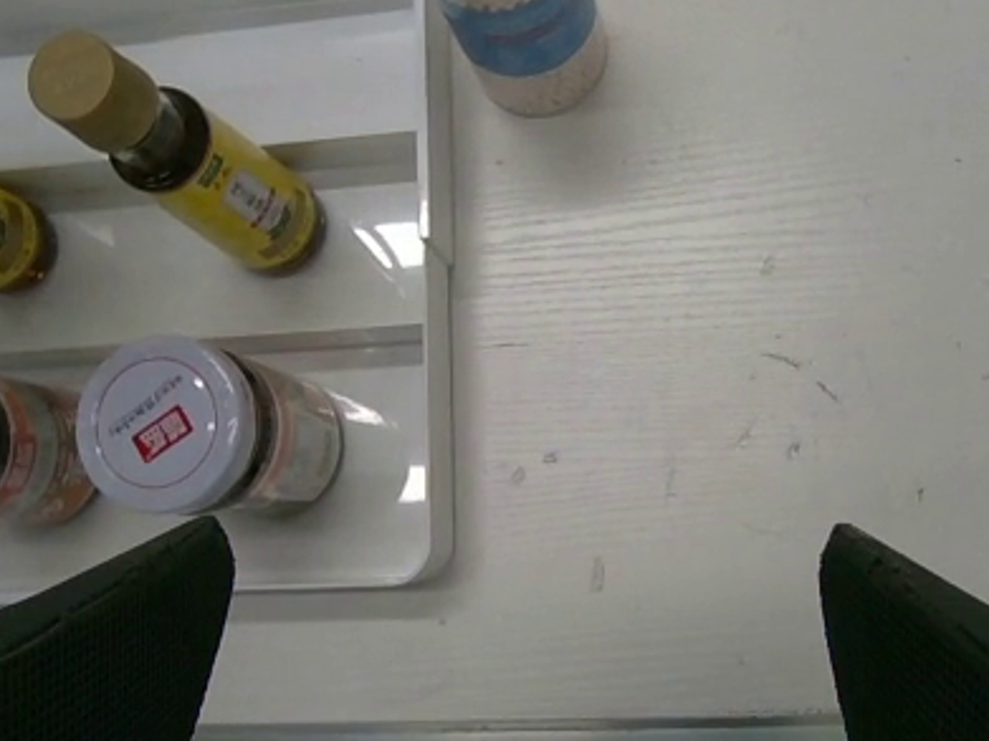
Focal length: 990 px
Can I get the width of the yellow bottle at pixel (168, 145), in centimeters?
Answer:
3.3 centimeters
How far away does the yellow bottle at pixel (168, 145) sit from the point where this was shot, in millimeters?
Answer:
319 millimeters
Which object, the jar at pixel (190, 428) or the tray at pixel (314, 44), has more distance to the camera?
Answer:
the tray
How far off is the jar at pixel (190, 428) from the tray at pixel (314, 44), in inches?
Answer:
8.1 inches
